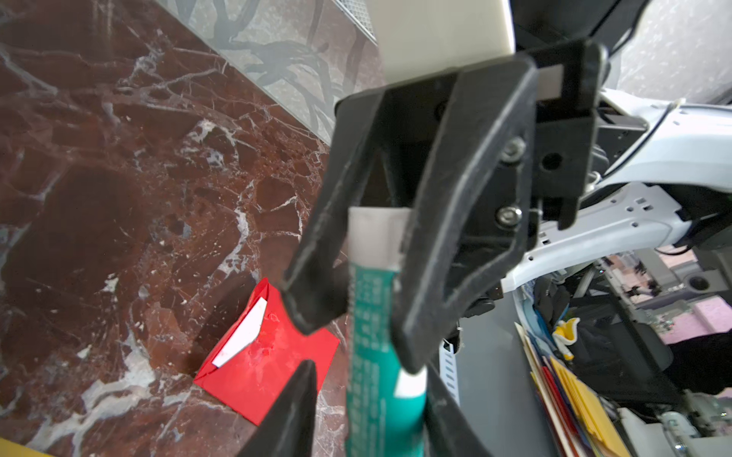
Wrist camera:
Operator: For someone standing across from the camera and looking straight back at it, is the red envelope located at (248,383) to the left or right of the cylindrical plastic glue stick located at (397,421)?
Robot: Right.
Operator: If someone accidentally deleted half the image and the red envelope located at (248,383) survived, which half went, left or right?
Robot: Right.
